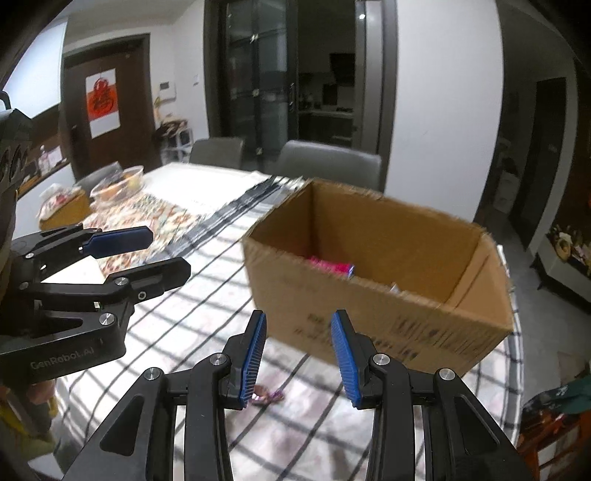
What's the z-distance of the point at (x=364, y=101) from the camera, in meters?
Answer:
approx. 1.21 meters
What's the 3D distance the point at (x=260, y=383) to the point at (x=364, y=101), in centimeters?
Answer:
approx. 158 centimeters
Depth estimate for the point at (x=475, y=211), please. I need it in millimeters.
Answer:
approx. 1009 millimeters
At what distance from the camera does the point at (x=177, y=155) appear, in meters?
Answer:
approx. 1.83 meters
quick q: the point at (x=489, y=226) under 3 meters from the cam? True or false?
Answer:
true
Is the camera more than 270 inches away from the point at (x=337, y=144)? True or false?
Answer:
false
